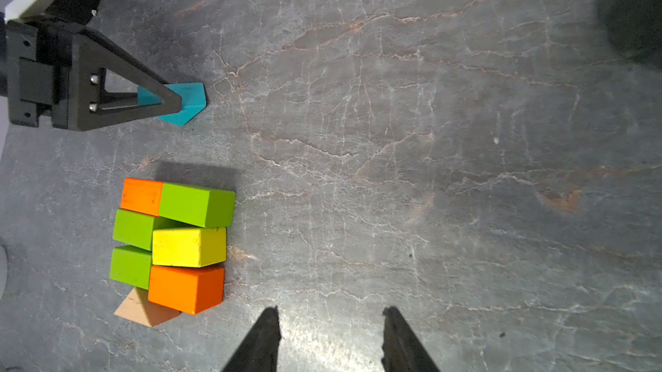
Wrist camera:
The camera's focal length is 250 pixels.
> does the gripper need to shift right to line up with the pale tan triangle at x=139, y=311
No
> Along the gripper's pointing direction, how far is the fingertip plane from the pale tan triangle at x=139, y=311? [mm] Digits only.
93
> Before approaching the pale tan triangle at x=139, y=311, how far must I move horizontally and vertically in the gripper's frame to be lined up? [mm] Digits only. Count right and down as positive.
(-172, 115)
